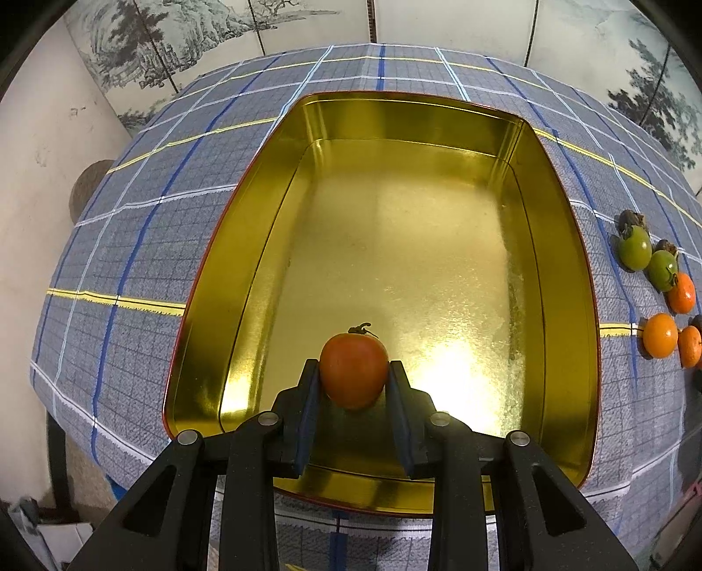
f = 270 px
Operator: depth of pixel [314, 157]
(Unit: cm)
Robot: 19.5 cm
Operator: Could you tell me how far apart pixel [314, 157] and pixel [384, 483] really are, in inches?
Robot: 8.8 in
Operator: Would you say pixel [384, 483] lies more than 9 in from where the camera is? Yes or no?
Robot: no
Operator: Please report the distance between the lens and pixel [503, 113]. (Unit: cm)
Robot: 14.2 cm
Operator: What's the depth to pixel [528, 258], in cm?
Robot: 14.7 cm
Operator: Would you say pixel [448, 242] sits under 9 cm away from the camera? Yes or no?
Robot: no
